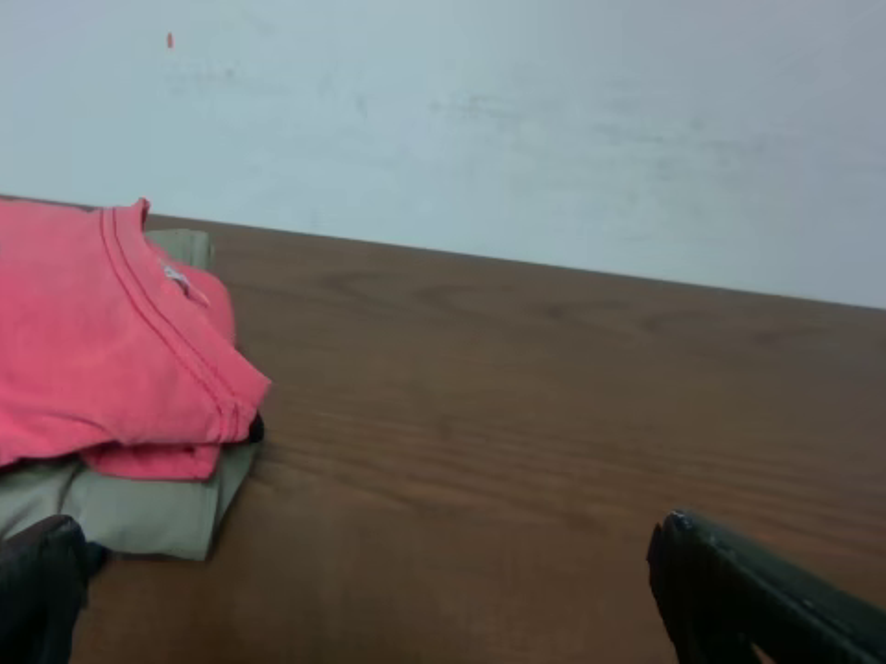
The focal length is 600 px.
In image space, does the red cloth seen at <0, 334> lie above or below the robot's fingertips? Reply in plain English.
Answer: In the photo, the red cloth seen at <0, 334> is above the robot's fingertips.
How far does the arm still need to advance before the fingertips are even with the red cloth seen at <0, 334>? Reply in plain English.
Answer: Something like 14.4 centimeters.
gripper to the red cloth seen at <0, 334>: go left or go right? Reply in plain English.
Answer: Left, judging by the image.
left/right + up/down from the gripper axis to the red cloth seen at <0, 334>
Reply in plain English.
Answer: You'd move 14.9 centimeters left and 3.4 centimeters down.
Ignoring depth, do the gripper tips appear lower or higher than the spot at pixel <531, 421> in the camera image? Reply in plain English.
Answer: In the camera image, the gripper tips appear lower than the spot at pixel <531, 421>.
